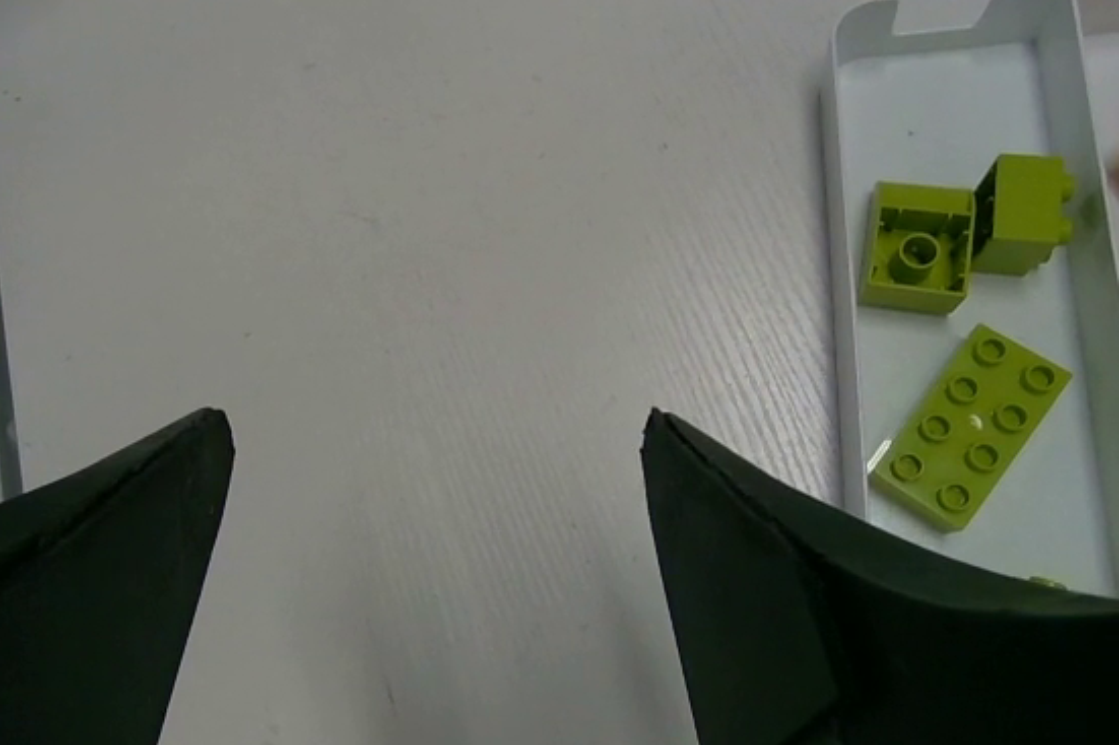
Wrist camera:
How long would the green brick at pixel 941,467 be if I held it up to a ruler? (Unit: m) 0.066 m
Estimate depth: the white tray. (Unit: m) 0.313 m
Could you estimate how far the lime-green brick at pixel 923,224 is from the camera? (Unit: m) 0.287 m
